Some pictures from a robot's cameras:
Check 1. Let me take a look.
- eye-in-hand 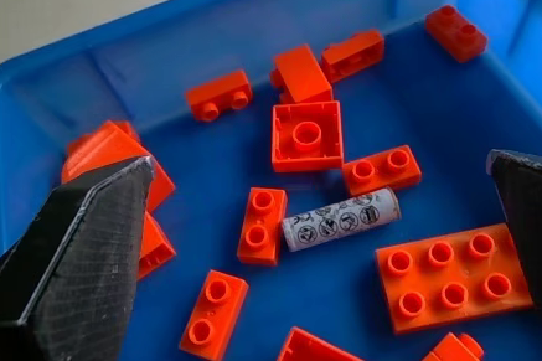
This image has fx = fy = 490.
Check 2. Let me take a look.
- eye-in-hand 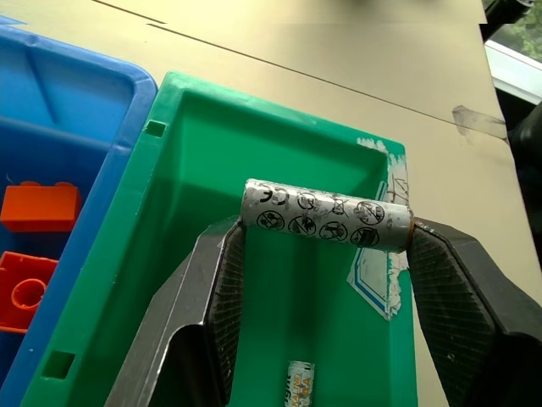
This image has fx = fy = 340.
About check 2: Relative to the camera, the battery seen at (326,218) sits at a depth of 9.5 cm.
